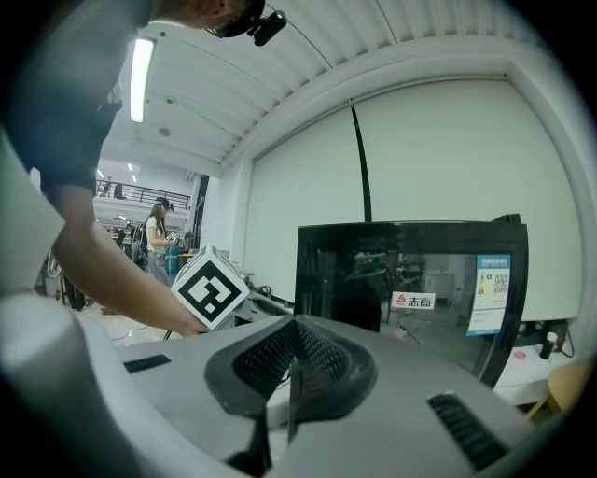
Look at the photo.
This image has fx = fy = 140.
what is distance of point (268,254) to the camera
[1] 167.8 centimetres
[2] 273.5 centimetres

[1] 167.8 centimetres

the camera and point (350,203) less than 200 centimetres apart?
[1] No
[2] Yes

[2] Yes

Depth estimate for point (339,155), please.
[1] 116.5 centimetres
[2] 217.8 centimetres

[1] 116.5 centimetres

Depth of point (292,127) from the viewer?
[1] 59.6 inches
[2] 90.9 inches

[1] 59.6 inches

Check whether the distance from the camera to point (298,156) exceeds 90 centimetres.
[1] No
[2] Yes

[2] Yes

